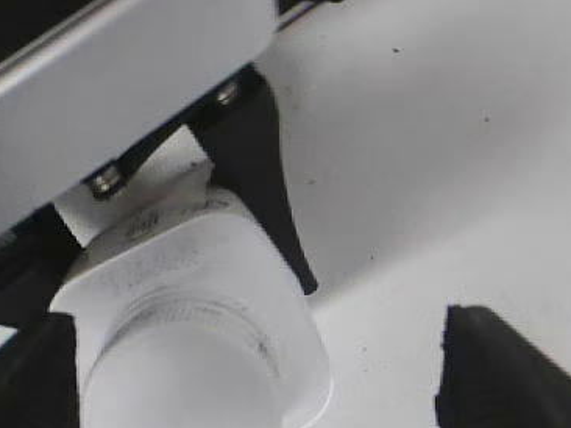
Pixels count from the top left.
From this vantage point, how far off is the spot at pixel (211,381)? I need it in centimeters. About 14.5 cm.
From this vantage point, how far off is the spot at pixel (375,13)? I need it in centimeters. About 26.0 cm.
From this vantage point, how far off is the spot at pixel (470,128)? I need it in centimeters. About 26.5 cm.
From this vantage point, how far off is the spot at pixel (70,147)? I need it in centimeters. About 11.5 cm.
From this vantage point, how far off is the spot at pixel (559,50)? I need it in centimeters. About 26.1 cm.
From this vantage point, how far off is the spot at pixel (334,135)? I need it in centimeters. About 26.6 cm.
